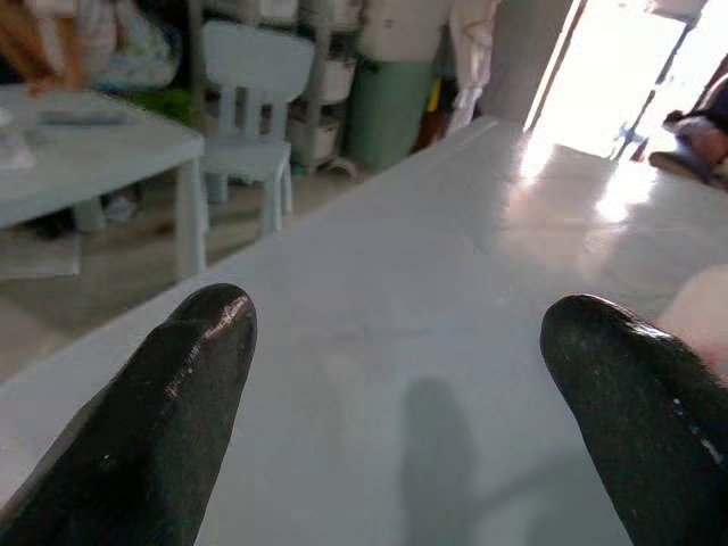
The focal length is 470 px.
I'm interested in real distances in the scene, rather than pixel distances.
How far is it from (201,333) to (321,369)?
5.98 inches

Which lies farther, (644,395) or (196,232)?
(196,232)

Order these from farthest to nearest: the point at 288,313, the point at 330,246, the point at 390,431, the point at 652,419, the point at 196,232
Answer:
the point at 196,232
the point at 330,246
the point at 288,313
the point at 390,431
the point at 652,419

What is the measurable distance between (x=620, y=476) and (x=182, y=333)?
0.077 metres

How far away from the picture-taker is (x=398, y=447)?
0.643ft

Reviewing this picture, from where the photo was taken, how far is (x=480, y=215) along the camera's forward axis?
42.3 centimetres

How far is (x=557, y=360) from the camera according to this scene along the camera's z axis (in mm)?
97

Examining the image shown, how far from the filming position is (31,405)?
179mm

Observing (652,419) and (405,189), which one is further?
(405,189)

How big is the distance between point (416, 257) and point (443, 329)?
7.8 cm

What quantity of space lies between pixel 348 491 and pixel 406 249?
0.196m

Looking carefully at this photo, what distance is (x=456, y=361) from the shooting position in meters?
0.250

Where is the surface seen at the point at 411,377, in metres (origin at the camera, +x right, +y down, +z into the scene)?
(0.022, 0.053, 0.233)

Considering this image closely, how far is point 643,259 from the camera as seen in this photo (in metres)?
0.423

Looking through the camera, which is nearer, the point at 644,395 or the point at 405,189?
the point at 644,395

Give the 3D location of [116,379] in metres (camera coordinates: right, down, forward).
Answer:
(-0.037, 0.016, 0.069)

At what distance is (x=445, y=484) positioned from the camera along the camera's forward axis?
0.186 m

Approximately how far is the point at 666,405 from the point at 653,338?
0.013 meters

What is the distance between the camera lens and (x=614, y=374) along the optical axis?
0.078 m

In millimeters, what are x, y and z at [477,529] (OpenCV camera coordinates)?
(41, 96, 173)

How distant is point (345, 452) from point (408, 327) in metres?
0.093

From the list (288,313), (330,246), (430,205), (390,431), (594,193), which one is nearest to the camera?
(390,431)

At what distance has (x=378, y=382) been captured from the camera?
8.86 inches
